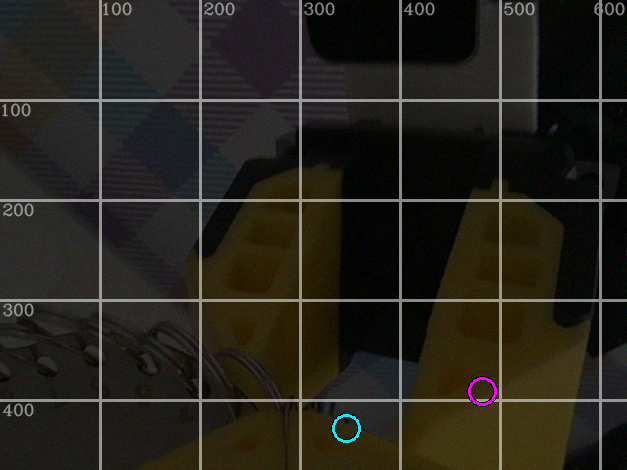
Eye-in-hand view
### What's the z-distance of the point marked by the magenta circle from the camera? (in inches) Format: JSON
{"result_in": 3.7}

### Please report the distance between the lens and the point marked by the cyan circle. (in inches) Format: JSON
{"result_in": 3.3}

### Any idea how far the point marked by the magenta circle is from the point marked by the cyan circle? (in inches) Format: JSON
{"result_in": 1.0}

